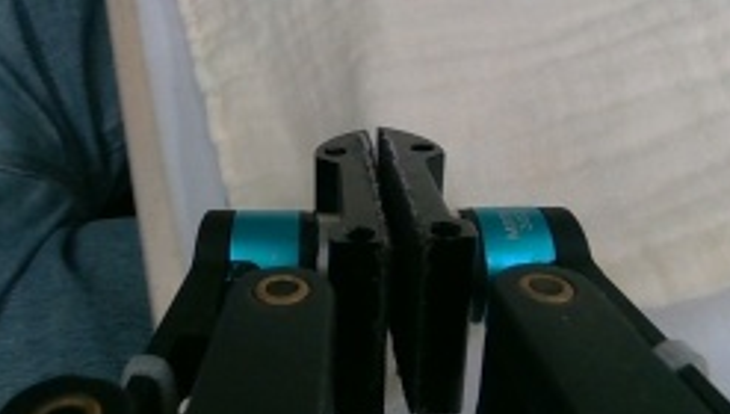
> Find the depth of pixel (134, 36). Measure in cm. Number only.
15.8
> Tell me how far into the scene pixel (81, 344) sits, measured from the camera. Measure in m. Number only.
0.201
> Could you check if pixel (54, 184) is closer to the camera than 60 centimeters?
Yes
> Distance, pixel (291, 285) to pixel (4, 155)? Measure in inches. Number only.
9.0
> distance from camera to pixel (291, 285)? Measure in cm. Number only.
7.2
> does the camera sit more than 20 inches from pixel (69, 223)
No
